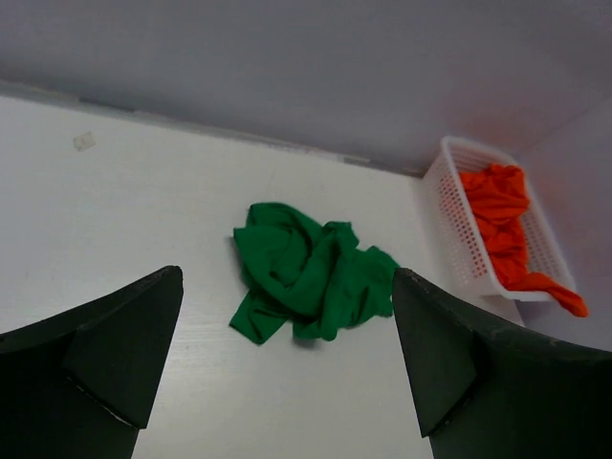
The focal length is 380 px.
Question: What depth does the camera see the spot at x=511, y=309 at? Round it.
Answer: 0.79 meters

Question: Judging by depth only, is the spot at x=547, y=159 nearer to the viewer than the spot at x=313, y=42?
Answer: nope

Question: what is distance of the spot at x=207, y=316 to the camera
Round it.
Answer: 0.48 meters

